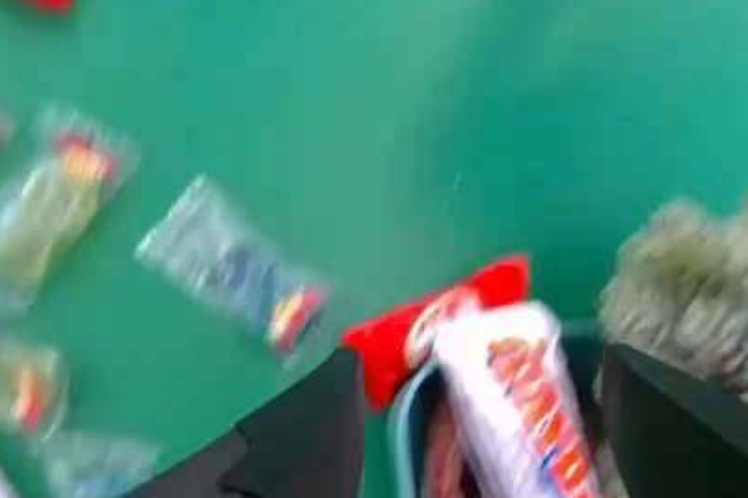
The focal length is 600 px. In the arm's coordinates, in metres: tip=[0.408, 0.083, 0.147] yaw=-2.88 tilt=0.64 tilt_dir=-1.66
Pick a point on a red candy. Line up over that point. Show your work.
Red candy: pixel (389, 339)
Where the gripper would land: (358, 405)
Gap right in the picture ≈ 0.009 m
Gap up in the picture ≈ 0.026 m
Picture right, in the arm's axes = (cos(yaw), sin(yaw)) = (cos(-2.88), sin(-2.88)) = (-0.966, -0.259)
Picture up, in the arm's axes = (-sin(yaw), cos(yaw)) = (0.259, -0.966)
Move = gap right × picture right + gap up × picture up = 0.009 × (-0.966, -0.259) + 0.026 × (0.259, -0.966) = (-0.002, -0.027) m
Target = tip + move = (0.408, 0.083) + (-0.002, -0.027) = (0.406, 0.056) m
Length of the move = √((-0.002)² + (-0.027)²) = 0.027 m
Already lined up (within 0.02 m)? 0.027 ≥ 0.02, so no
